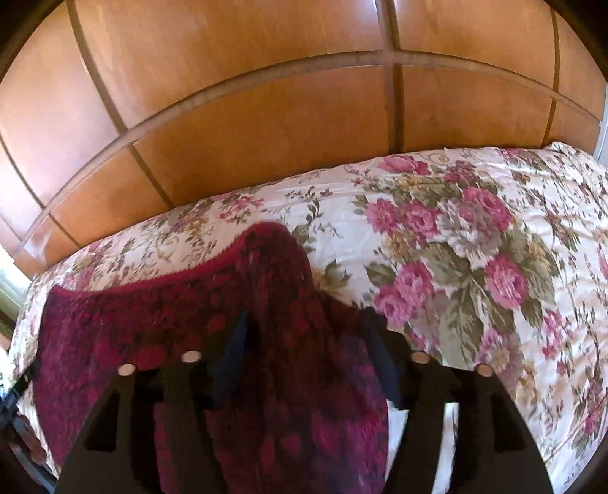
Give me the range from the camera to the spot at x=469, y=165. 241mm
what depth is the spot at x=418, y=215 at 213mm
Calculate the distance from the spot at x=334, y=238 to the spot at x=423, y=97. 250mm
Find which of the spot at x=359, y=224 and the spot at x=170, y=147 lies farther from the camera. The spot at x=170, y=147
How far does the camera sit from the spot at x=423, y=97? 243mm
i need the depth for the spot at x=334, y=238 220mm
